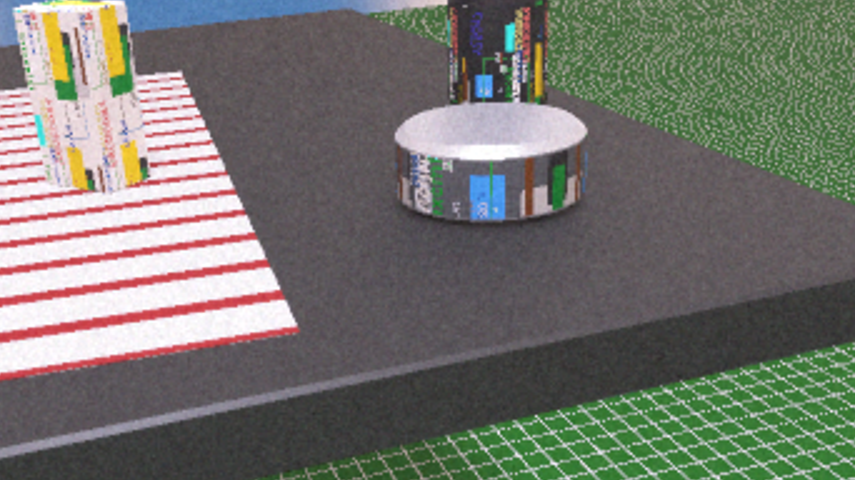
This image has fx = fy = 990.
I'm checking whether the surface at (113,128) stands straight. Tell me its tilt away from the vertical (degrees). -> approx. 0°
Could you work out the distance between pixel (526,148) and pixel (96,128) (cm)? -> approx. 21.0 cm
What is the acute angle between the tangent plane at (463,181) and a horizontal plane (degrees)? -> approx. 90°
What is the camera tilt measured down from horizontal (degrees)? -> approx. 21°
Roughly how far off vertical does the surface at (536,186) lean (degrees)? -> approx. 0°
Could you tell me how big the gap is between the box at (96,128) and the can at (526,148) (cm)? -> approx. 13.7 cm
